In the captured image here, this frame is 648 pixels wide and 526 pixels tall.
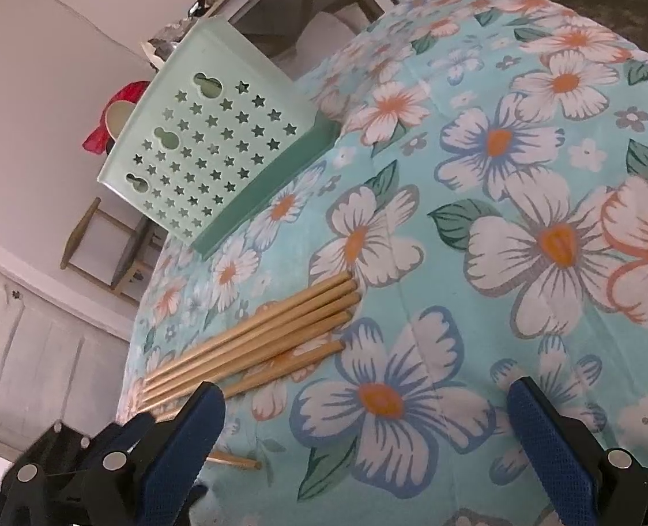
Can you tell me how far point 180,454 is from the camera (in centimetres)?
7.5

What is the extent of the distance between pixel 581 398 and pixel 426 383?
52 millimetres

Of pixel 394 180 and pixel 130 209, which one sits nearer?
pixel 394 180

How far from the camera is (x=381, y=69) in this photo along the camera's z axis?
25.6cm

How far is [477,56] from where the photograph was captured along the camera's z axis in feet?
0.64

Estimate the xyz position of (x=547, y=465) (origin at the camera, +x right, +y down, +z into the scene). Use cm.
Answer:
(5.4, 5.0, 6.3)

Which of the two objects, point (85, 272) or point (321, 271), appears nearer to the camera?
point (321, 271)

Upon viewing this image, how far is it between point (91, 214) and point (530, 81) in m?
1.85

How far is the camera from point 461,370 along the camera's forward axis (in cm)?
10.4

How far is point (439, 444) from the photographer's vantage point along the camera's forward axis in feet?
0.31

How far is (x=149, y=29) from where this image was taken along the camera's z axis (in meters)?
1.79

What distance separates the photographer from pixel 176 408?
0.22 metres

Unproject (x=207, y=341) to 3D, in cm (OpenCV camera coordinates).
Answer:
(-7.9, 5.2, 22.6)

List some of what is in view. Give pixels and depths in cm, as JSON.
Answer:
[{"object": "flowered tablecloth", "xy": [588, 198], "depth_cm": 10.1}]

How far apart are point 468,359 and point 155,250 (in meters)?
1.69

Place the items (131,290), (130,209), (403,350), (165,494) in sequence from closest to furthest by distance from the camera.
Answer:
(165,494) < (403,350) < (131,290) < (130,209)

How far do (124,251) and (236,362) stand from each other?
1.64 metres

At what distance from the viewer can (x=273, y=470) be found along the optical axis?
0.13 m
